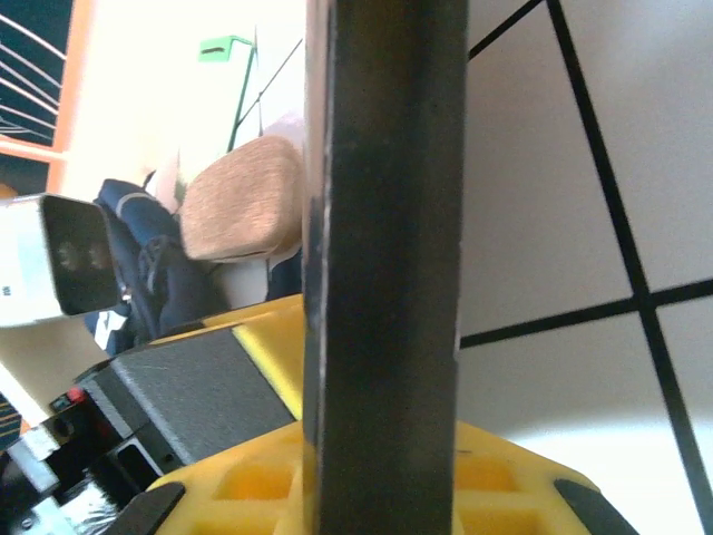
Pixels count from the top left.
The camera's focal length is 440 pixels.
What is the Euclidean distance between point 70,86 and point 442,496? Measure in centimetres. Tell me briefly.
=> 56.4cm or so.
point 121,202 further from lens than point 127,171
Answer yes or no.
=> No
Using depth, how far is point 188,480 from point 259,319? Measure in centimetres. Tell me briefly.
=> Roughly 6.6cm in a straight line.
